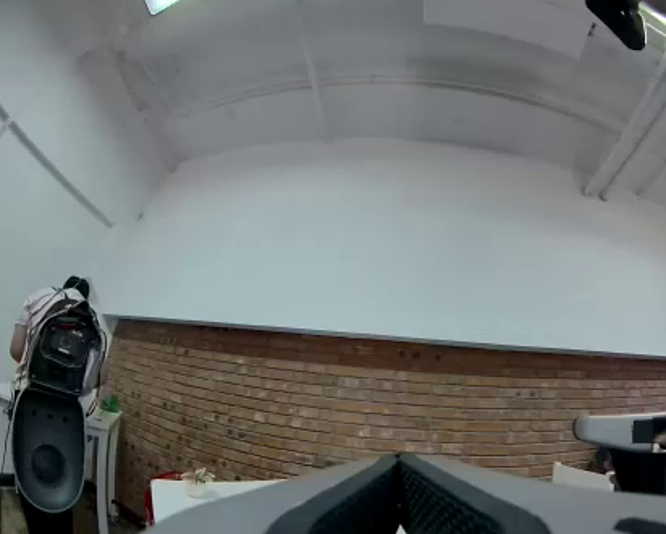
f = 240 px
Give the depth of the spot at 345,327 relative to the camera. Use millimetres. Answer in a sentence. The spot at 345,327 has a depth from the camera of 1161 mm.
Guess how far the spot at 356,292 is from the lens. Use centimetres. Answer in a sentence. The spot at 356,292 is at a depth of 125.1 cm.
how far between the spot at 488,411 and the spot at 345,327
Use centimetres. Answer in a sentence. As the crow flies, the spot at 488,411 to the spot at 345,327 is 84.0 cm.
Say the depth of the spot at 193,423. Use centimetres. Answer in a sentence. The depth of the spot at 193,423 is 120.6 cm.
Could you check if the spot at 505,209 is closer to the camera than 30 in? No.
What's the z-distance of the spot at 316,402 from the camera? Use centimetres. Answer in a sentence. The estimated depth of the spot at 316,402 from the camera is 112.0 cm.
